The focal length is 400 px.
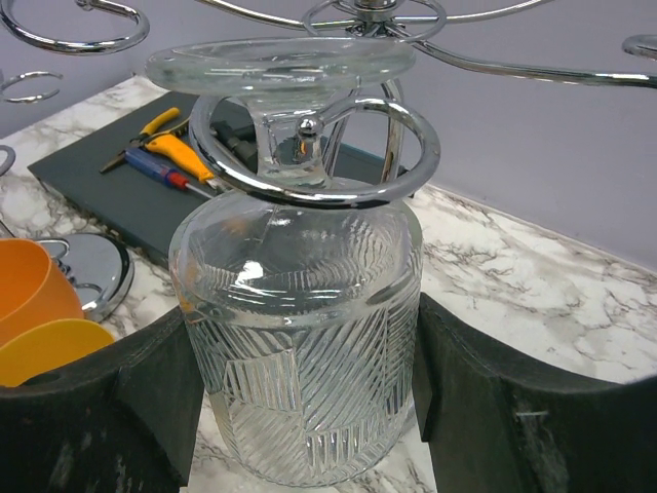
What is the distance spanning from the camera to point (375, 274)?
0.289 feet

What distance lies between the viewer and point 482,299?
45.4cm

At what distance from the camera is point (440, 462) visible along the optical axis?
4.57 inches

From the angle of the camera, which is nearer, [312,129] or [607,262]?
[312,129]

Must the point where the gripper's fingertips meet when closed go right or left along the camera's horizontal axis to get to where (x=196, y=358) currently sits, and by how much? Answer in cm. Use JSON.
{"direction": "left", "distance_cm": 3.5}

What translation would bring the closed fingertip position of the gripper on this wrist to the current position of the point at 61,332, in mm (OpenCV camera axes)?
(-164, 32, 100)

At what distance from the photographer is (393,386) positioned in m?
0.107

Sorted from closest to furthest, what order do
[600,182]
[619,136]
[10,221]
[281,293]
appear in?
[281,293]
[619,136]
[600,182]
[10,221]

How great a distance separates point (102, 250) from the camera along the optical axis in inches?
19.05

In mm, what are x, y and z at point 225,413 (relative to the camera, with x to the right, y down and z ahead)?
(-28, 44, 106)

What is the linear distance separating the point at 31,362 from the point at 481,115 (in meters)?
0.502

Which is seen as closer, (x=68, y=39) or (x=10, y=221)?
(x=10, y=221)

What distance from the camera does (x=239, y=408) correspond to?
10.0 cm

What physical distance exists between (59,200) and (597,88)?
0.693 meters

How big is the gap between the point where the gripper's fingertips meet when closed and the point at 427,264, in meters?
0.361

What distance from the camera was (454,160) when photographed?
55.2 centimetres

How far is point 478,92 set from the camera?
0.478 meters

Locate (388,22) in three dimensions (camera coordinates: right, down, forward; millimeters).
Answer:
(23, -92, 162)

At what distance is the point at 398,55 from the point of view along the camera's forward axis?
0.085 metres

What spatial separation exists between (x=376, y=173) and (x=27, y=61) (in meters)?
0.676

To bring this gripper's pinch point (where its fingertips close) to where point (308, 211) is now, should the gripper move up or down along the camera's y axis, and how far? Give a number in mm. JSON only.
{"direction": "up", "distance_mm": 28}

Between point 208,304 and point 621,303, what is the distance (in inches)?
19.99

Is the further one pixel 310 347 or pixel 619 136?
pixel 619 136

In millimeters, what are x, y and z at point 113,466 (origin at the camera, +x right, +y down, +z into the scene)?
(-43, 42, 78)

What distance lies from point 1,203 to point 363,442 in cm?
68.1

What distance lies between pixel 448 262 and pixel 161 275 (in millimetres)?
347

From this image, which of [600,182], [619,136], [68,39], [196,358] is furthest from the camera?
[68,39]
